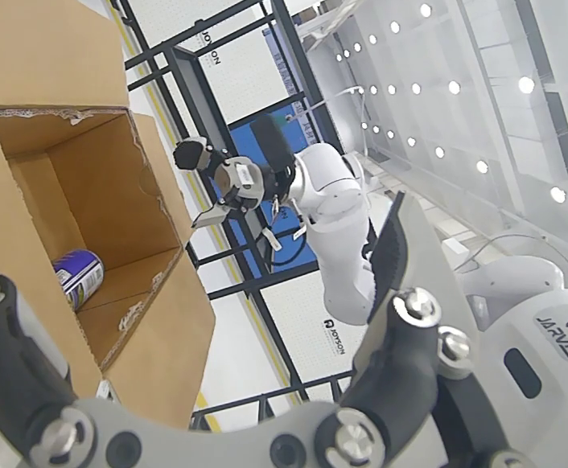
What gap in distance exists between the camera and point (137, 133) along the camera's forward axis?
0.54m

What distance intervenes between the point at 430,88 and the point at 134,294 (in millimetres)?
6368

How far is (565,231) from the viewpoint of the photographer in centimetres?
540.1

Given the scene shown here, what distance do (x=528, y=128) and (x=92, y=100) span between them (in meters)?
5.78

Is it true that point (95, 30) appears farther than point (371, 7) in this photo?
No

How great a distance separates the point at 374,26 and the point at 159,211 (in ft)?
21.27

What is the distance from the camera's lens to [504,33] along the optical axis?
466.4 cm

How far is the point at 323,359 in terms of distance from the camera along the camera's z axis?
383.7cm

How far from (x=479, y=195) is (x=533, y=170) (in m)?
0.98

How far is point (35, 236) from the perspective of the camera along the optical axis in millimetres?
263

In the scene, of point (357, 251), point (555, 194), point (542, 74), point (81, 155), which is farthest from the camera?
point (555, 194)

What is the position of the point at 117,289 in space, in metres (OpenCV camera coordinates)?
(-0.215, 0.074, 0.486)

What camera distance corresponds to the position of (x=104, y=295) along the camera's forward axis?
0.48m

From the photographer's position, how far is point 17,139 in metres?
0.37

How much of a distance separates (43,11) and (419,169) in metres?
6.78

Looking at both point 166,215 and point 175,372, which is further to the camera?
point 166,215

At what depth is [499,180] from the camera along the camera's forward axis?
590.4 centimetres

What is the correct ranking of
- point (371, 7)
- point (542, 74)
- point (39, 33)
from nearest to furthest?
point (39, 33) < point (542, 74) < point (371, 7)

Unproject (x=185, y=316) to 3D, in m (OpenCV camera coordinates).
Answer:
(-0.126, 0.107, 0.498)

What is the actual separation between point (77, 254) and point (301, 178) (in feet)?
1.07

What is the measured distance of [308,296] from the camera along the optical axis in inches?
143.86

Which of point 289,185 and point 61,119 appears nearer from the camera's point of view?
point 61,119

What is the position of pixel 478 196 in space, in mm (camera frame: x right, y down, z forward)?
(2866, -577, 6269)
